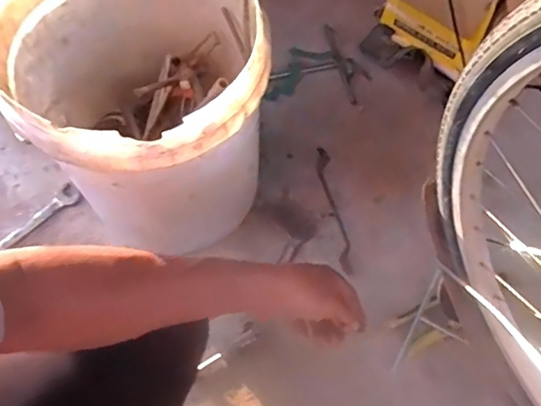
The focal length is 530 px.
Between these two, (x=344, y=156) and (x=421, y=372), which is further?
(x=344, y=156)

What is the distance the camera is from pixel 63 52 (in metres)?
0.75

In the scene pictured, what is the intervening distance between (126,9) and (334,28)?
0.49 meters

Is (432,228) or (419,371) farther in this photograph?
(419,371)

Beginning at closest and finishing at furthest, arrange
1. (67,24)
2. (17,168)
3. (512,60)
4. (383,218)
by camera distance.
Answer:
(512,60), (67,24), (383,218), (17,168)

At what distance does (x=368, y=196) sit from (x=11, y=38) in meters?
0.56

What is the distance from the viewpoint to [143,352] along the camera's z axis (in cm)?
51.7

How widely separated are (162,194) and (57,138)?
0.544 ft

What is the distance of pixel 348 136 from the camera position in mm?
950

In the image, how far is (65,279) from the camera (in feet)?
1.40

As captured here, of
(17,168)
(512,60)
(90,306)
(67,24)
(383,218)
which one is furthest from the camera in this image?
(17,168)

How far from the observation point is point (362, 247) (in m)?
0.84

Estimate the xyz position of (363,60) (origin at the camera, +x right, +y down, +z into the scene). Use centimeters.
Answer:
(17.8, -27.3, 101.5)

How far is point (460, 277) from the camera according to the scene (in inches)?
21.98

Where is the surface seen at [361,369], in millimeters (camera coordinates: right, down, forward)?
(132, 241, 768)

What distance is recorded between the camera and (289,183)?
90.0 centimetres

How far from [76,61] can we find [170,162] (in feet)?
1.03

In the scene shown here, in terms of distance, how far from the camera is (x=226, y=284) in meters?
0.52

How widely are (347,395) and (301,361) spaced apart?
81 millimetres

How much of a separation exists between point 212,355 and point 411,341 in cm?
29.1

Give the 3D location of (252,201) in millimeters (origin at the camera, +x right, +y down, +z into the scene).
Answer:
(-28, -2, 873)

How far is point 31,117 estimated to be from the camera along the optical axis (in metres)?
0.55

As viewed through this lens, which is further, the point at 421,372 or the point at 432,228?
the point at 421,372
